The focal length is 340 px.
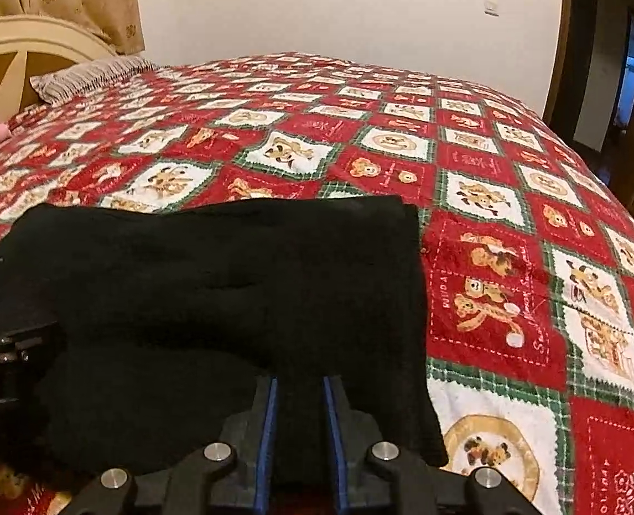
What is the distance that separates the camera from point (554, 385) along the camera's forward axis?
13.5cm

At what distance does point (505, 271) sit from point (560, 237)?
0.10 m

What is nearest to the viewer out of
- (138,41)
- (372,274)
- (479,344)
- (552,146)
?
(372,274)

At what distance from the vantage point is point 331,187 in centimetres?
28.3

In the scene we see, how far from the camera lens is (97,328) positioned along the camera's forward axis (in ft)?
0.42

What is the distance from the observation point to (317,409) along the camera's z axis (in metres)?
0.11

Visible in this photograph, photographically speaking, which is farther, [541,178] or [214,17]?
[214,17]

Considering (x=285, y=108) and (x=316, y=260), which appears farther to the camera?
(x=285, y=108)

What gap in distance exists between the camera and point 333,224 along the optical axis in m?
0.15

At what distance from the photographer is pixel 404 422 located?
101 mm

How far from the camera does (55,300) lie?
136 millimetres

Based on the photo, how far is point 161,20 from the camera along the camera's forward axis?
1.57 metres

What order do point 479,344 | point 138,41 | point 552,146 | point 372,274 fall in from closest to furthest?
1. point 372,274
2. point 479,344
3. point 552,146
4. point 138,41

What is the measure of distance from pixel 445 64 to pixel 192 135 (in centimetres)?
188.1

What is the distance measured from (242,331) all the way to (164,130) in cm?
39.2

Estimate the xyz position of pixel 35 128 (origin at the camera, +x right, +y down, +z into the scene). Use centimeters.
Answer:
(-75.1, -38.8, 64.0)

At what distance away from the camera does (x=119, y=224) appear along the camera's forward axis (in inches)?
6.84

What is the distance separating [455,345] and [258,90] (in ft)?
2.12

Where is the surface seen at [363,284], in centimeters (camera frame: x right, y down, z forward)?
(1.8, 1.0, 13.1)

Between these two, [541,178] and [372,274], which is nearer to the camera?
[372,274]

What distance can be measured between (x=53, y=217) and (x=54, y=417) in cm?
14.6

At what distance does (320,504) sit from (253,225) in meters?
0.12

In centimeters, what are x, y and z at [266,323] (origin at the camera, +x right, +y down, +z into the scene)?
(-1.9, 2.5, 12.6)
